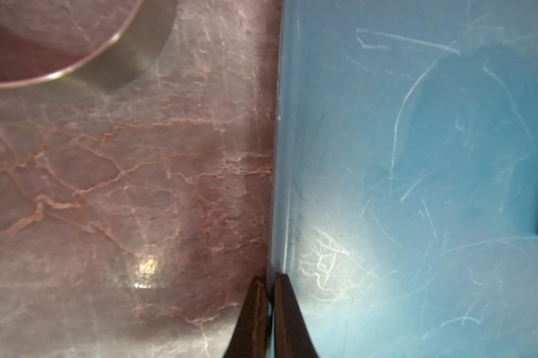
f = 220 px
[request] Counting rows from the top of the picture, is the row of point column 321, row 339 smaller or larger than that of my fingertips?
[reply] Larger.
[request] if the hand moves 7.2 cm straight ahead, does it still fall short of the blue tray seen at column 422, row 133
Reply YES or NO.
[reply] NO.
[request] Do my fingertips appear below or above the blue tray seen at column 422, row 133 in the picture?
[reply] Below.
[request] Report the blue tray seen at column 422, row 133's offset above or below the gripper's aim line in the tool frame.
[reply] Up by 5.5 cm.
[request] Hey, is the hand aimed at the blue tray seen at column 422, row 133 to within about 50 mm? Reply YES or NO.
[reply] NO.
